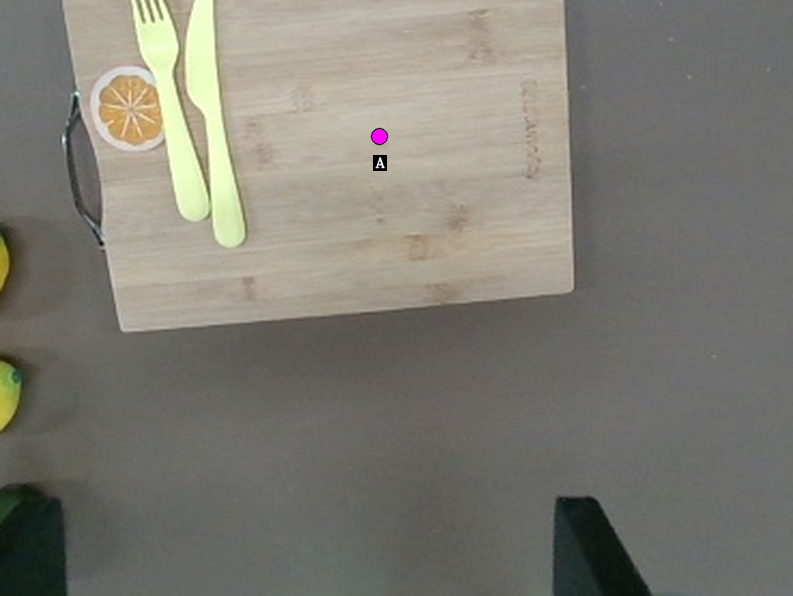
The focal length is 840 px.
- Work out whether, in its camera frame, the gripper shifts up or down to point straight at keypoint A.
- up
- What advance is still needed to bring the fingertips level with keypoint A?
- 0.412 m
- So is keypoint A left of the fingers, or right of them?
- right
